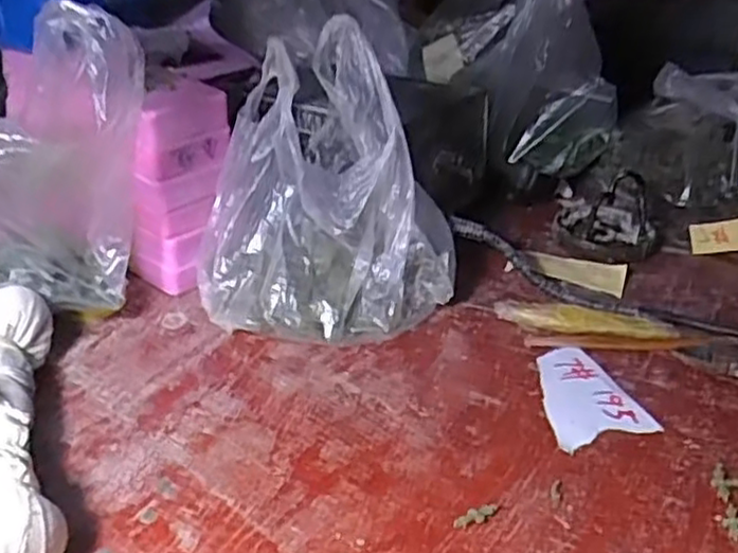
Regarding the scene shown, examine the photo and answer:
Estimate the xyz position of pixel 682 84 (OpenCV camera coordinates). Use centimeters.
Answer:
(23.7, -14.5, 56.2)

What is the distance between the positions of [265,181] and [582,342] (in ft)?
0.654

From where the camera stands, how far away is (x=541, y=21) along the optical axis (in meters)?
0.488

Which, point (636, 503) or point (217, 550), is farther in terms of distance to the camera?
point (636, 503)

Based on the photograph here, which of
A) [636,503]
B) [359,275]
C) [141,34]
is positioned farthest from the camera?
[141,34]

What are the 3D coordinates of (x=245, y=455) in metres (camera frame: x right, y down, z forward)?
(-0.055, 0.080, 0.332)

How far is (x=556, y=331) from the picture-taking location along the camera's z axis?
1.391ft

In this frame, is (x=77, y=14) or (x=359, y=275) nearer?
(x=77, y=14)

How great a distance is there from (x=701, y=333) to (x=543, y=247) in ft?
0.446

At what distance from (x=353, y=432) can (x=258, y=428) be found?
44 mm

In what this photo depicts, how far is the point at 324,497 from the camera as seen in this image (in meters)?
0.313

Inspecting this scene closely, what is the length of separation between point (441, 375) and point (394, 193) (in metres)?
0.099

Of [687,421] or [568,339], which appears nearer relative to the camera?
[687,421]

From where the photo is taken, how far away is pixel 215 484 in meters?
0.316

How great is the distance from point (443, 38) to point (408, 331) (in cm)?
30.4

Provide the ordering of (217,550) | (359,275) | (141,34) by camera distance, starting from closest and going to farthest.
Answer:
1. (217,550)
2. (359,275)
3. (141,34)

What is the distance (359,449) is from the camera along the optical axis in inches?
13.32

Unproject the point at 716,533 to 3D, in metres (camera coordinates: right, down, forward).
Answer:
(0.146, 0.108, 0.305)

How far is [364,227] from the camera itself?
403 millimetres

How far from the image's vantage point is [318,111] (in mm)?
469

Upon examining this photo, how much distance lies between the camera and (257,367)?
1.269ft

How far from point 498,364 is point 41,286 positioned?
238 millimetres

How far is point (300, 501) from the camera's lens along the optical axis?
12.22 inches
